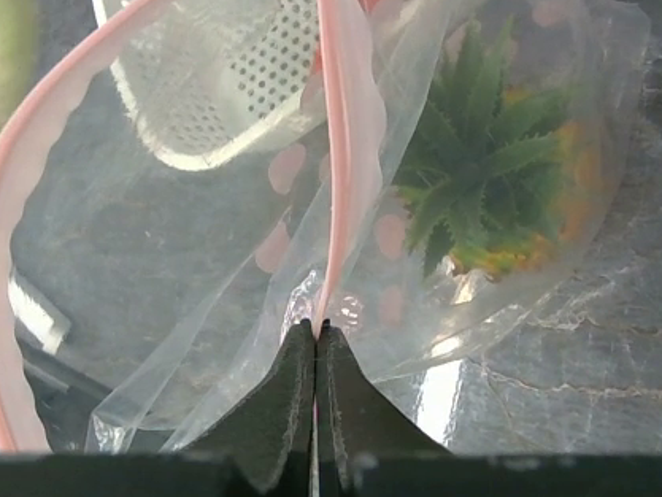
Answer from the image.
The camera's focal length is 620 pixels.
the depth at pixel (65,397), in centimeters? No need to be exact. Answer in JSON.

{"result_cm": 61}

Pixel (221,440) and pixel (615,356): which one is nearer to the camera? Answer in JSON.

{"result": "pixel (221,440)"}

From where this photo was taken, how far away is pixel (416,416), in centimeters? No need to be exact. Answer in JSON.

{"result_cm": 42}

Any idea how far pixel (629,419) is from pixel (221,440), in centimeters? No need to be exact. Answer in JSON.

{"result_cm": 33}

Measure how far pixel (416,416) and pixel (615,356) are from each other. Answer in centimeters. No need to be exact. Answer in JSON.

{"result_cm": 13}

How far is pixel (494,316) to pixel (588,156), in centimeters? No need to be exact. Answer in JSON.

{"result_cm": 11}

